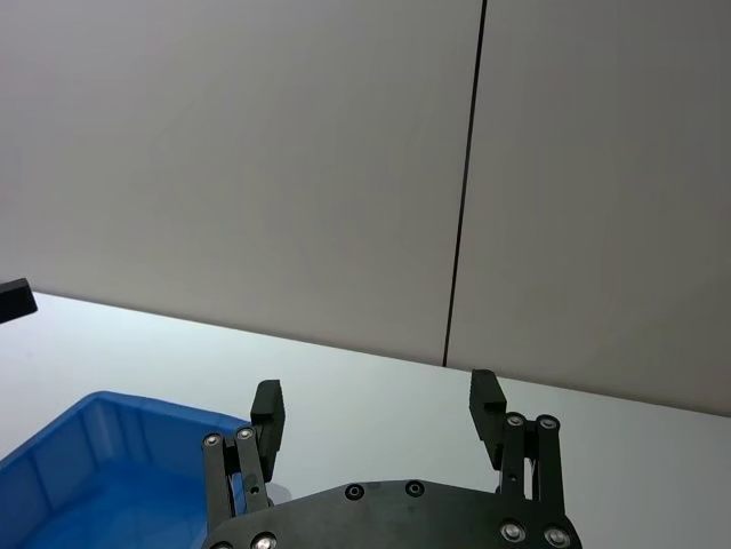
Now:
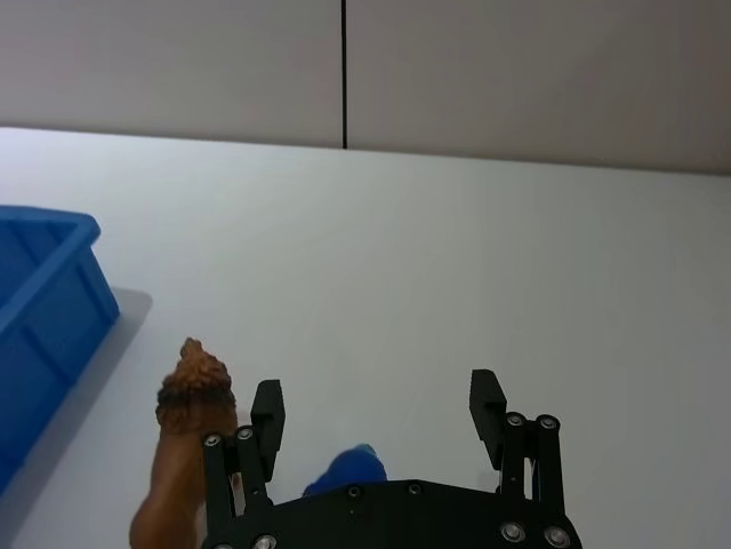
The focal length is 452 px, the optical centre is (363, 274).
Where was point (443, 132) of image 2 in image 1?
[531, 363]
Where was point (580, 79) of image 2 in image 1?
[653, 336]
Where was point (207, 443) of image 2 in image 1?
on the gripper
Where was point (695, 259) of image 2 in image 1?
out of view
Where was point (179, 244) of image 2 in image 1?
[311, 444]
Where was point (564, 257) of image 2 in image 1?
[648, 505]
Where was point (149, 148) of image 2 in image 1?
[288, 349]
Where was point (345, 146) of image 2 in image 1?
[444, 364]
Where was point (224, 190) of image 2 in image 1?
[346, 397]
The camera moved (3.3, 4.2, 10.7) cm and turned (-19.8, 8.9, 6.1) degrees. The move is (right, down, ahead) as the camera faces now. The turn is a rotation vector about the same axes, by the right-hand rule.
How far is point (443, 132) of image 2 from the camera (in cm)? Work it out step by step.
Same point in image 1: (531, 363)
Lens distortion: small
Corrected for the turn = (531, 363) rotated by (19.8, -8.9, -6.1) degrees = (454, 191)
Disparity in y = 191 - 132 = 59 px
Pixels from centre = 191 - 274 = -83 px
Depth = (focal length * move down - pixels from centre * move ahead) / disparity = (452 * 4.2 - (-83) * 10.7) / 59 = (1898.4 - (-888.1)) / 59 = 2786.5 / 59 = 47.2 cm
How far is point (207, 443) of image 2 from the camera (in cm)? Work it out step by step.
Same point in image 1: it moves with the camera, so can't triangulate
Depth by eye: about 14.8 cm
